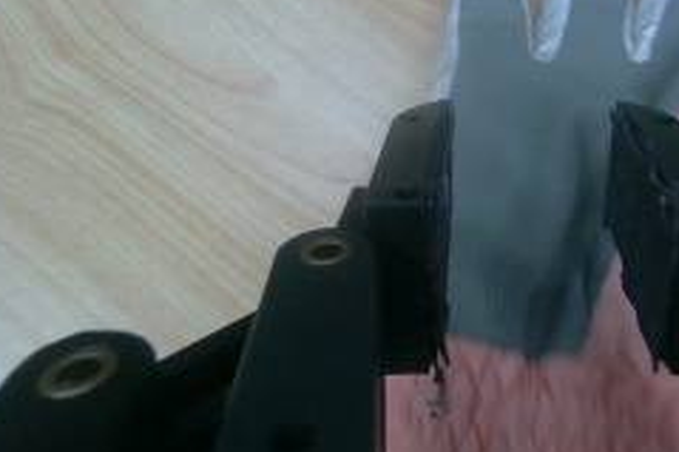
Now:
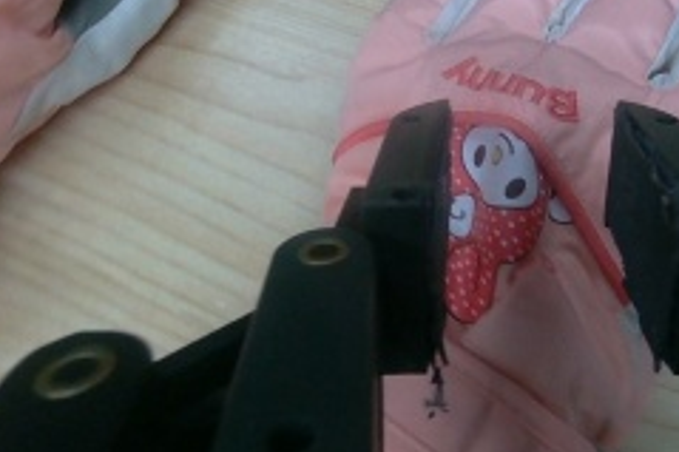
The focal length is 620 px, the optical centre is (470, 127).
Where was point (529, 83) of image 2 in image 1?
moved
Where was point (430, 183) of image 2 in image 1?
on the gripper
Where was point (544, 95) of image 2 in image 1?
moved
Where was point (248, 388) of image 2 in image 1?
on the gripper
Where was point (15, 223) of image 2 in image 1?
out of view
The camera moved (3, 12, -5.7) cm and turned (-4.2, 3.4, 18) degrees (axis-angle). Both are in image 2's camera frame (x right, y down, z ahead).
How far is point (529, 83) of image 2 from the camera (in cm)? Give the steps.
Match in image 1: it moved, so can't triangulate
Depth ≈ 14.2 cm
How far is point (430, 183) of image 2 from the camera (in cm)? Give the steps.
Match in image 1: it moves with the camera, so can't triangulate
Depth ≈ 7.7 cm
